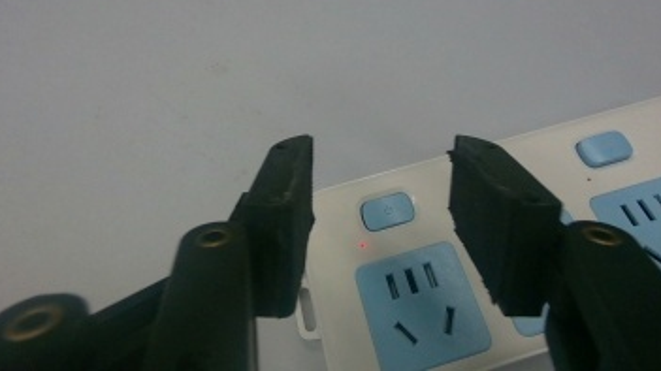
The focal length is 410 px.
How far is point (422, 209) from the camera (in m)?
0.143
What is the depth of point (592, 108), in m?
0.196
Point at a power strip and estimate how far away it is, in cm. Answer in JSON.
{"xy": [641, 164], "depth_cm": 14.6}
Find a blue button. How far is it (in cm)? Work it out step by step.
Location: (386, 211)
Opposite edges: (364, 218), (411, 204)
Size in the image = √((411 − 364)² + (218 − 204)²) = 49 px
Physical size ≈ 1.7 cm
Distance = focal length × physical size ÷ size in the image = 410 × 1.7 ÷ 49 = 14.2 cm
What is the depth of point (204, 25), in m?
0.241
